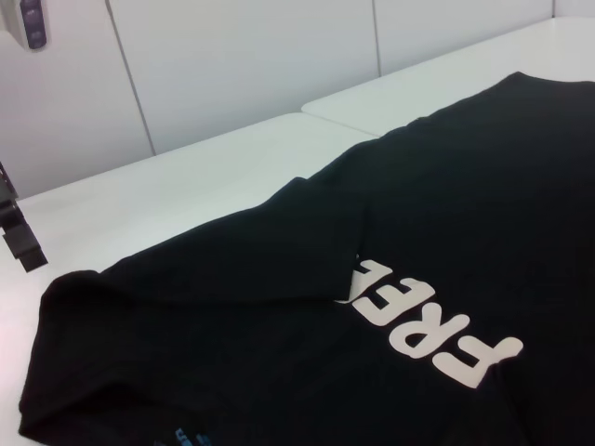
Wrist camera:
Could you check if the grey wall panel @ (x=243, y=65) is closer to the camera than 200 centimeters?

yes

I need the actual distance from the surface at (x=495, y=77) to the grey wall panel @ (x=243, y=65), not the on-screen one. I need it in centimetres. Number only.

36.9

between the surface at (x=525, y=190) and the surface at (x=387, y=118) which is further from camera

surface at (x=387, y=118)

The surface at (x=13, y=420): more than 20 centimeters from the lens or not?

yes

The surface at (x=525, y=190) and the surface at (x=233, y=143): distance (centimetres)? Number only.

40.5

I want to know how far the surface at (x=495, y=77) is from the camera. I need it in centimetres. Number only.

82.2

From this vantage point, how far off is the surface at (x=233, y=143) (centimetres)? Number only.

77.0

